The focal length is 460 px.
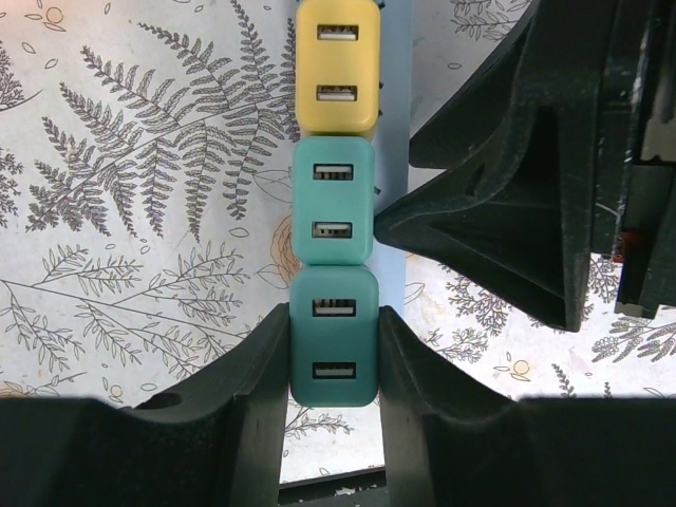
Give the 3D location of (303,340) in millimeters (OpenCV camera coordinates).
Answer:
(-10, 25, 129)

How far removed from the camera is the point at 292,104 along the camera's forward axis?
20.9 cm

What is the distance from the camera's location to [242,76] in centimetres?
20.9

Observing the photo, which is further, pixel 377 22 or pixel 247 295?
pixel 247 295

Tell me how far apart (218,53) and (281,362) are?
164mm

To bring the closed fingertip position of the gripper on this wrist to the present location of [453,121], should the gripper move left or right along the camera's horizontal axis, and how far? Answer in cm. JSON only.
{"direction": "right", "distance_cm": 4.3}

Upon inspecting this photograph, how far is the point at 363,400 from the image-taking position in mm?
129

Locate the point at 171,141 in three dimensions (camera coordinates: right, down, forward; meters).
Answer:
(-0.077, -0.052, 0.212)

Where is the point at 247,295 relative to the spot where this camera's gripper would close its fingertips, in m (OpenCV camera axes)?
(-0.043, 0.000, 0.069)

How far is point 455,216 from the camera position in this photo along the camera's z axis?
141 millimetres

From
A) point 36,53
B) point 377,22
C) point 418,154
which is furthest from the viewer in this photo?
point 36,53

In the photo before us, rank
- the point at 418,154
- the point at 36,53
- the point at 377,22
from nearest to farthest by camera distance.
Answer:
the point at 377,22
the point at 418,154
the point at 36,53

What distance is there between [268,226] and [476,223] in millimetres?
107

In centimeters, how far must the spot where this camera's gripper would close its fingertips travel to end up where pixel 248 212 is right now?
8.7

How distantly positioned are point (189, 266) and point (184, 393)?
0.15 m

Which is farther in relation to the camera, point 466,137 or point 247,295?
point 247,295

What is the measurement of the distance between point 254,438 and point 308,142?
93 mm

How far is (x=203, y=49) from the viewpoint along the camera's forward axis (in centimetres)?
20.8

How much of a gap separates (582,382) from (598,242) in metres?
0.15

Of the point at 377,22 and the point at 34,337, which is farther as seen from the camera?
the point at 34,337

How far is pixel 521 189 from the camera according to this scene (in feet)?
0.33

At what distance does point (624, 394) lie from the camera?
0.22 meters

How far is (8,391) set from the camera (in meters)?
0.23

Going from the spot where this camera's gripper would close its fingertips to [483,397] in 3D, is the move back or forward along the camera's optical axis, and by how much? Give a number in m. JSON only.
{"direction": "back", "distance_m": 0.074}

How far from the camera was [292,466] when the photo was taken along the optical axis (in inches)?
8.91

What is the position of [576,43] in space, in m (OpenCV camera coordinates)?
(0.035, -0.031, 0.066)
